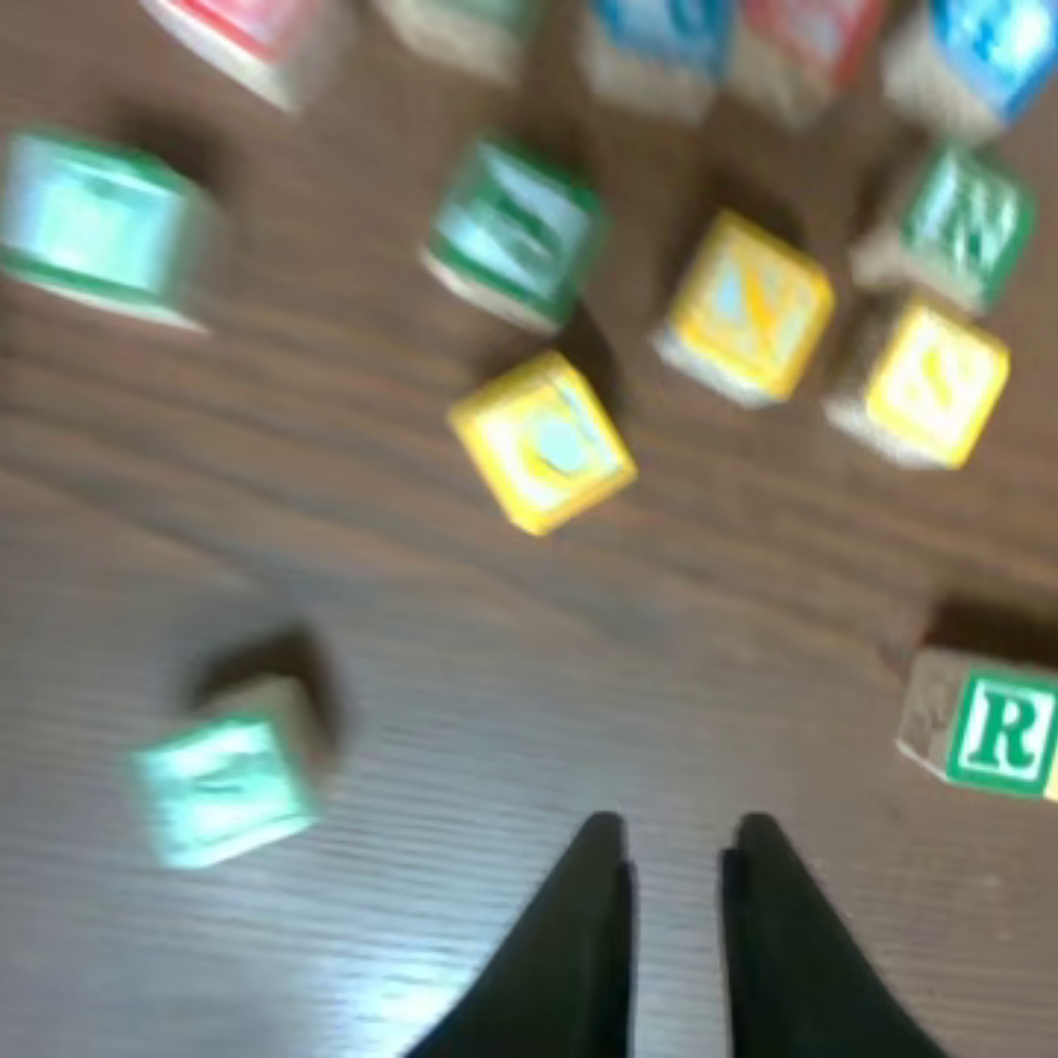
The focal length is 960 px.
(1) If the yellow cube near (530,424) is to end up where the yellow-edged wooden cube near (921,386) is now, must it go left or right in the camera view?
(a) right (b) left
Solution: (a) right
(2) Suppose I rotate this shot 90° clockwise to make it portrait. Will the yellow cube near (530,424) sit higher or lower in the frame than the yellow-edged wooden cube near (921,386)?
(a) higher (b) lower
Solution: (a) higher
